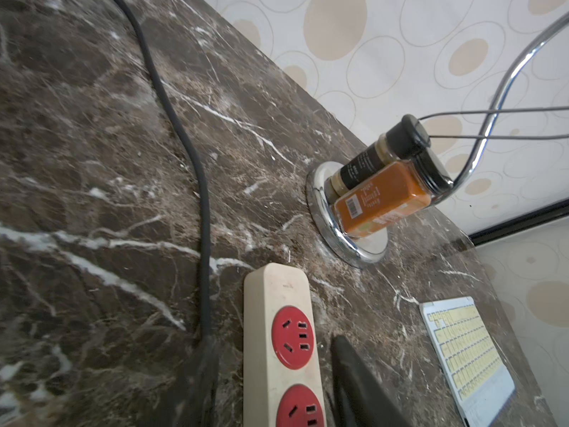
1. Is point (37,52) at a shallower depth than the dark-labelled jar at pixel (365,162)? True or false?
true
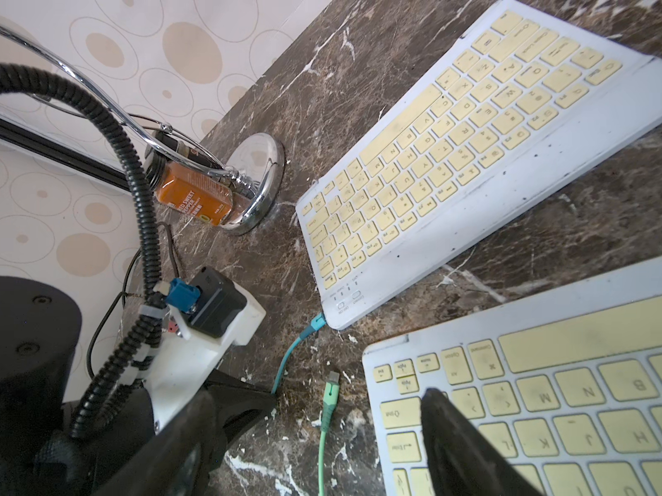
2. Is point (428,395) at a shallower depth than point (277,177)? True or false?
true
